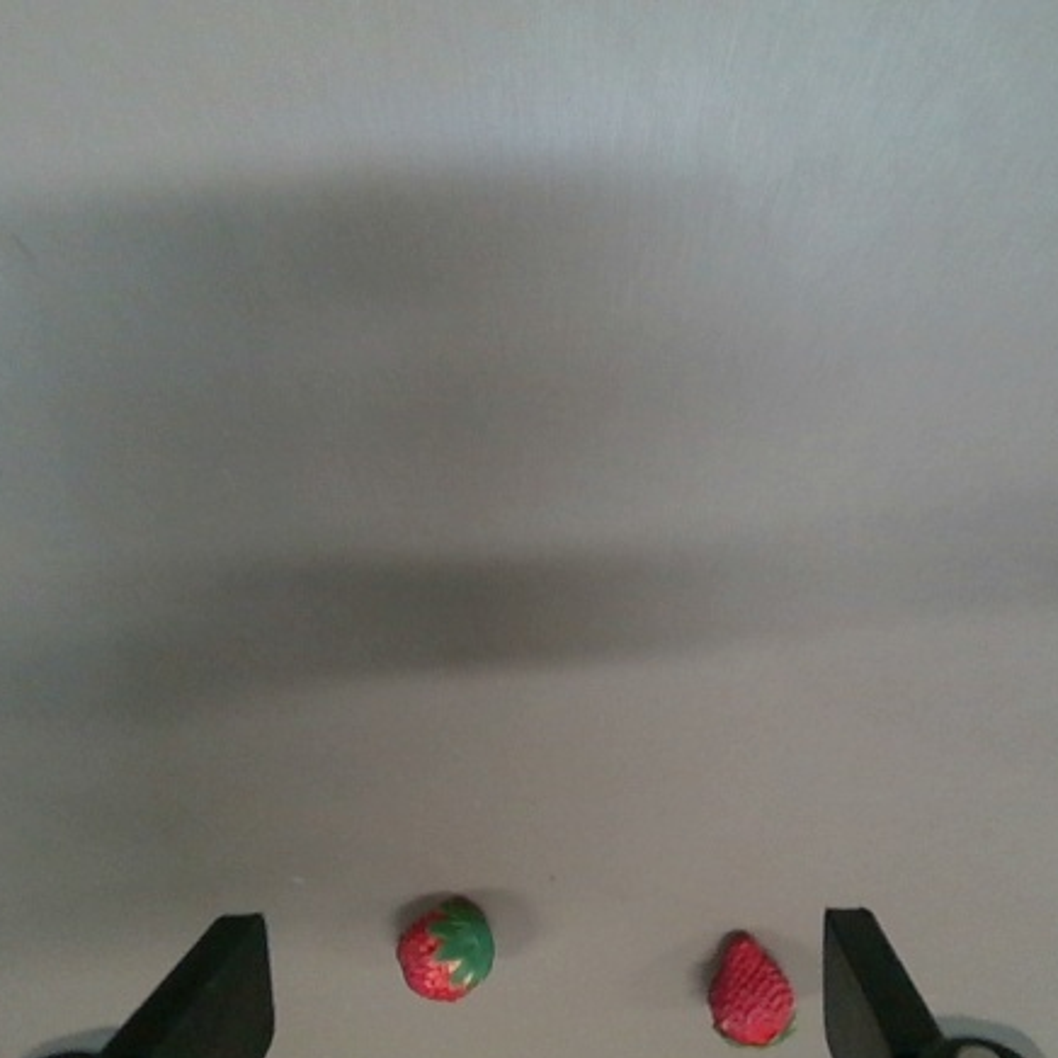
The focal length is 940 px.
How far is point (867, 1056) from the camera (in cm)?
12.3
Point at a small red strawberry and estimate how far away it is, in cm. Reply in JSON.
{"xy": [753, 993], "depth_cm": 33.2}
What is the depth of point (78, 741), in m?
0.314
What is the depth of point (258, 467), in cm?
27.8
